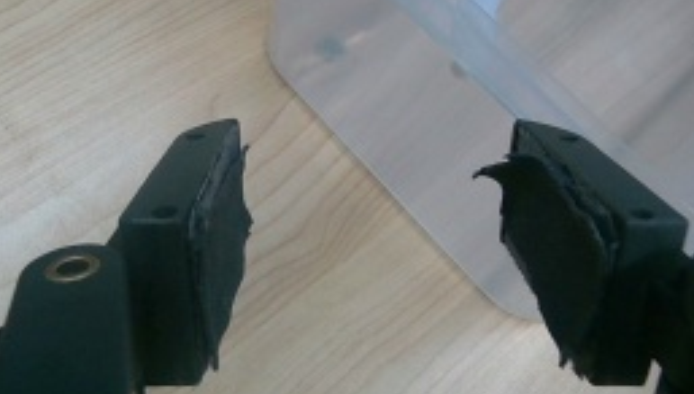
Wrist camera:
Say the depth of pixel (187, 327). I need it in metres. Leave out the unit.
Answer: 0.08
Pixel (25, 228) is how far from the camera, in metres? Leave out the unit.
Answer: 0.20
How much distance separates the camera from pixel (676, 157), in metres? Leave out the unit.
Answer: 0.28
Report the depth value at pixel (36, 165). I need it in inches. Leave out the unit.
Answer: 8
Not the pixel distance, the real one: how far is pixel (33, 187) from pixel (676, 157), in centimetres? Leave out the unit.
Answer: 28
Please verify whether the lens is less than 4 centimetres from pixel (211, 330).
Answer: no
